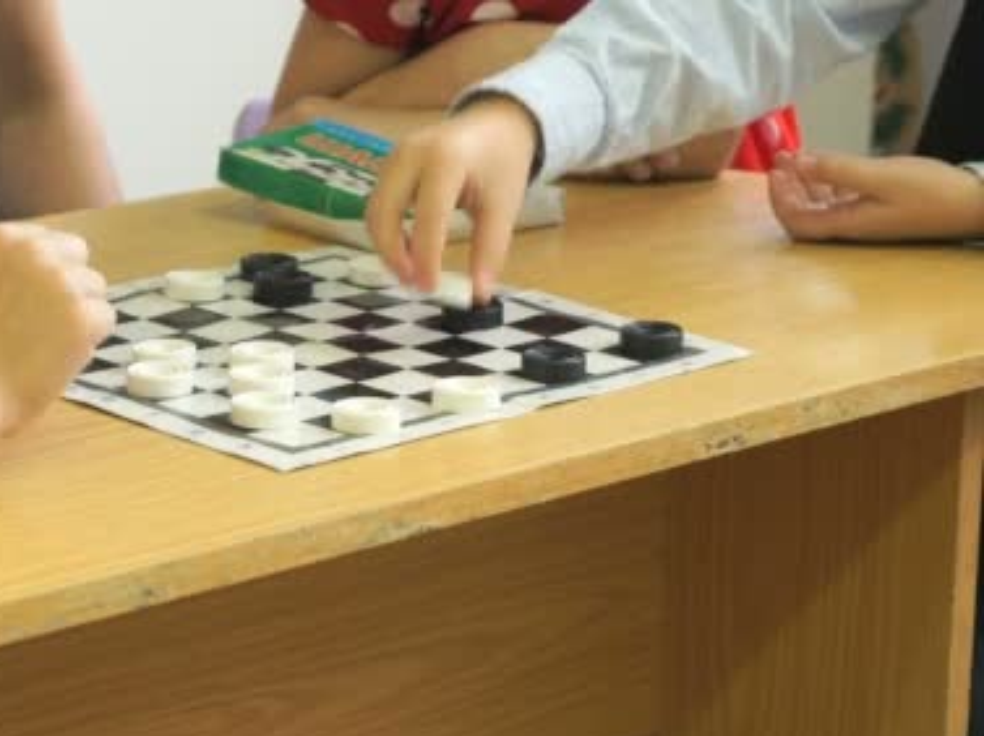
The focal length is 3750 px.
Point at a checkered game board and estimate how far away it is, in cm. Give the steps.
Position in the image: (358, 358)
Edge pixels: (76, 379), (745, 353)
Size in pixels = sqrt((745 - 76)**2 + (379 - 353)**2) = 670 px
Real size ~ 32.0 cm
Distance from the camera = focal length * real size / size in pixels = 3750 * 32.0 / 670 = 179.1 cm
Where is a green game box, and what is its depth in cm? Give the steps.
Position in the image: (338, 181)
Edge pixels: (220, 163), (562, 217)
Size in pixels = sqrt((562 - 220)**2 + (217 - 163)**2) = 346 px
Real size ~ 18.9 cm
Distance from the camera = focal length * real size / size in pixels = 3750 * 18.9 / 346 = 204.8 cm
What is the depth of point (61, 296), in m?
1.646
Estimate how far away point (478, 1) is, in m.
2.318
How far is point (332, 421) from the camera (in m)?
1.675
